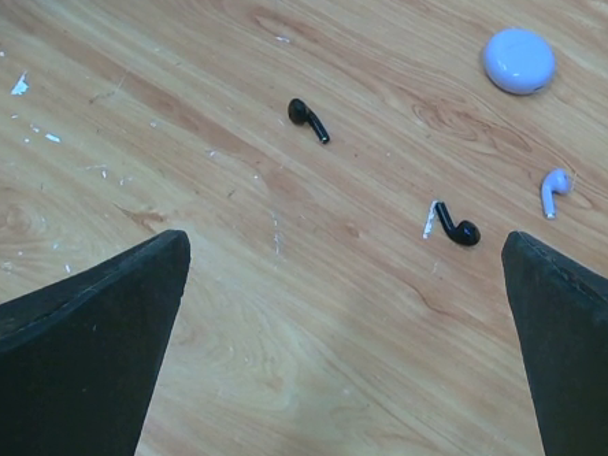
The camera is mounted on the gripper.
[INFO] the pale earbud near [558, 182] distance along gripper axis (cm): 12.9
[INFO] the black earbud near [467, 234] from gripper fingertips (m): 0.167
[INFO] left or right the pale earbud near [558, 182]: right
